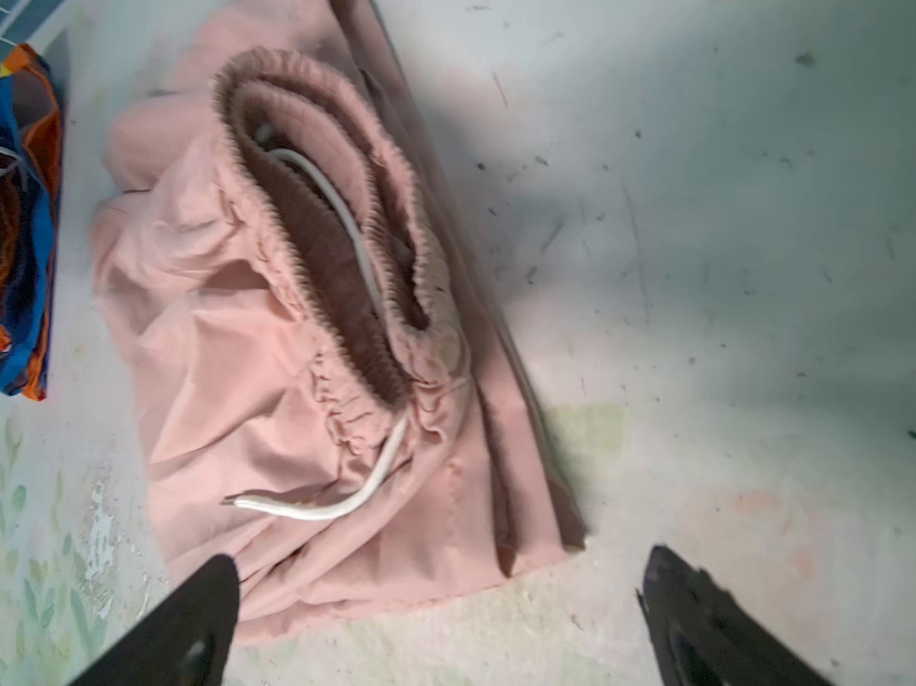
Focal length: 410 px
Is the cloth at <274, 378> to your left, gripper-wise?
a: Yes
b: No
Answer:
a
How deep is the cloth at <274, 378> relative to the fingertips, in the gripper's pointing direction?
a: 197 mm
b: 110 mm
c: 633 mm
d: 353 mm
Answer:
b
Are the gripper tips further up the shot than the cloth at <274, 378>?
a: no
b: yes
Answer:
a
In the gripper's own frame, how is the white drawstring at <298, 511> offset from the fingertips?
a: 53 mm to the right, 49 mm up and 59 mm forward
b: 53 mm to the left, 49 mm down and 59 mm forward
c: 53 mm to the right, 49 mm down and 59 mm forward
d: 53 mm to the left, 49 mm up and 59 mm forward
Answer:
b
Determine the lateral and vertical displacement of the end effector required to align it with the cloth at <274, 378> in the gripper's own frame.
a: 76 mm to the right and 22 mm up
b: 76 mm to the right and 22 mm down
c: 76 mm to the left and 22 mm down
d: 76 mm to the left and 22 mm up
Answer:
c
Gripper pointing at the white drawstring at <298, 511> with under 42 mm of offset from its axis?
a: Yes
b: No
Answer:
b
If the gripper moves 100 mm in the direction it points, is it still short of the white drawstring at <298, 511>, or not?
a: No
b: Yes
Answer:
a
